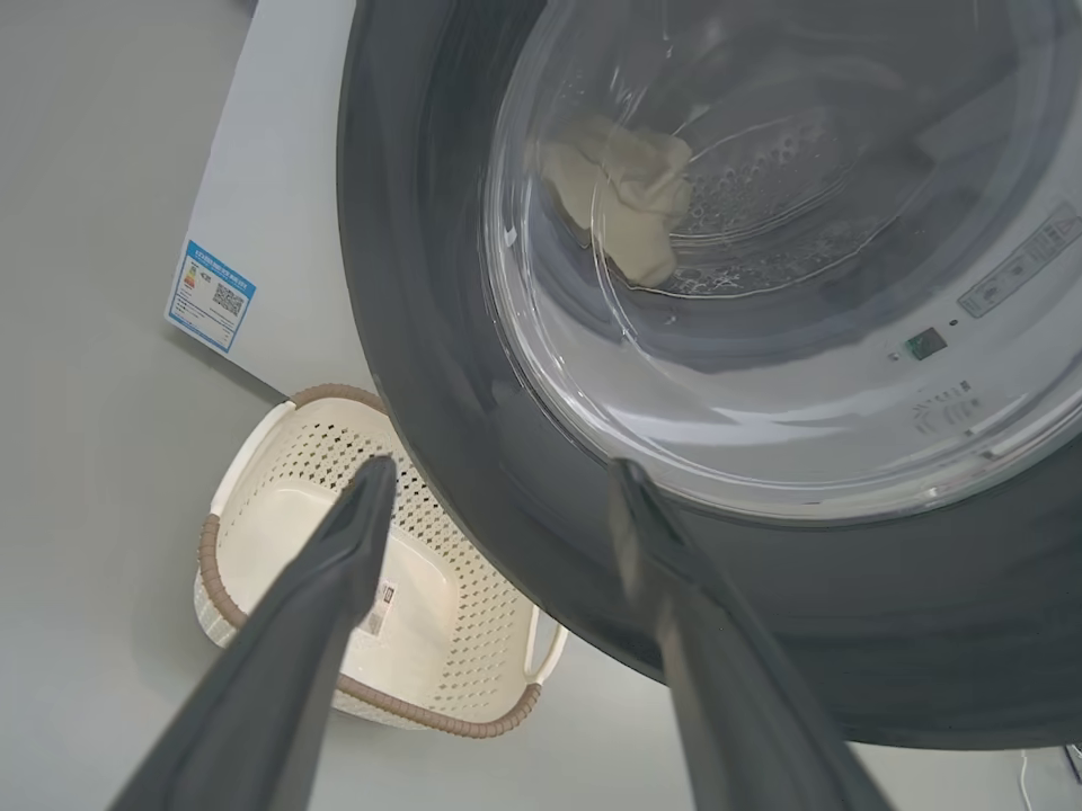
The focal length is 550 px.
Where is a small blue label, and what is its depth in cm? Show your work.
Pixel: (211, 300)
Edge pixels: (177, 278), (243, 317)
Size in pixels = sqrt((243 - 177)^2 + (317 - 278)^2) = 77 px
Actual size ≈ 7.0 cm
Depth = focal length * actual size / size in pixels = 550 * 7.0 / 77 = 50.0 cm
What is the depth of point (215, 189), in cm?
43.9
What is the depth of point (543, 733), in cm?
59.1
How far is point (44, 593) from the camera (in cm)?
41.6
